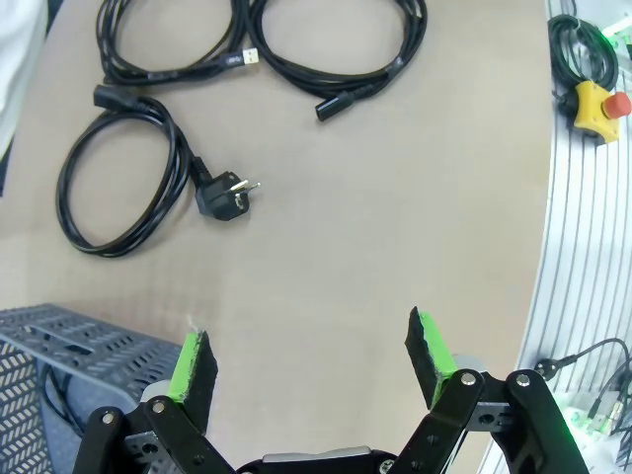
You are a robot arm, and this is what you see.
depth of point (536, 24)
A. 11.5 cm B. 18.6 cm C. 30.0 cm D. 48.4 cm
C
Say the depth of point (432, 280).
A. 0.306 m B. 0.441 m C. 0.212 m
A
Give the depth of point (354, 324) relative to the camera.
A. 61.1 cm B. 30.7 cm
B
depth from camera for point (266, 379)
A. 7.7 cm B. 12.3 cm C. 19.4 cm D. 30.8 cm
D
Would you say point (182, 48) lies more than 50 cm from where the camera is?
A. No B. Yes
A
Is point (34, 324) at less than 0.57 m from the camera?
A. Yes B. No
A
